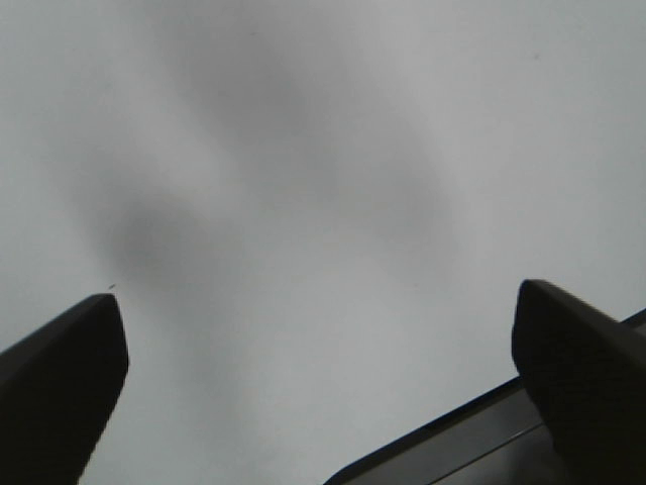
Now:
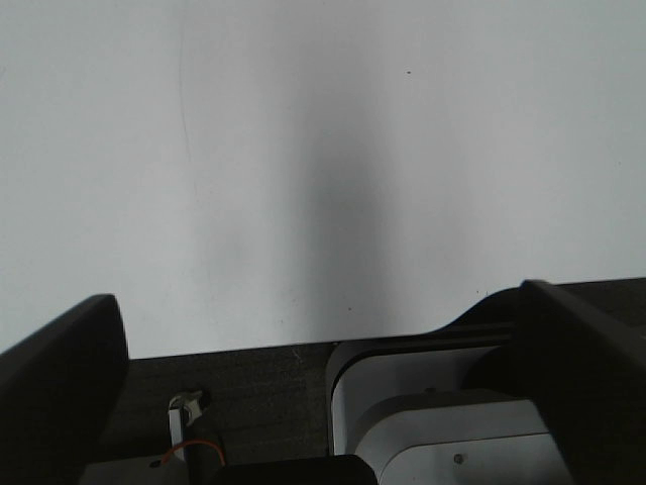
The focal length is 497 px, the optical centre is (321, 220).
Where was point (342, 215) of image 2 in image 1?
out of view
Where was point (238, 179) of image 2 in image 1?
out of view
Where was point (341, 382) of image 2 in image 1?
out of view
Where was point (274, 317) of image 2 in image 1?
out of view
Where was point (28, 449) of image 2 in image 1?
on the gripper
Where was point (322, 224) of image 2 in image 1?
out of view
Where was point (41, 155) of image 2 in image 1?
out of view
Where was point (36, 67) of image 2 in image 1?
out of view
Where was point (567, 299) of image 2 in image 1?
on the gripper
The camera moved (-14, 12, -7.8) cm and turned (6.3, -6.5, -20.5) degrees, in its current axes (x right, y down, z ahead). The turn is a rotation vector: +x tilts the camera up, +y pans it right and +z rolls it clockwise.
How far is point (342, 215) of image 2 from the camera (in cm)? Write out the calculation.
Match in image 1: out of view, so can't triangulate
Estimated depth ≈ 31.6 cm
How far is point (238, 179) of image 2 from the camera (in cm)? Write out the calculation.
Match in image 1: out of view, so can't triangulate
Estimated depth ≈ 31.2 cm
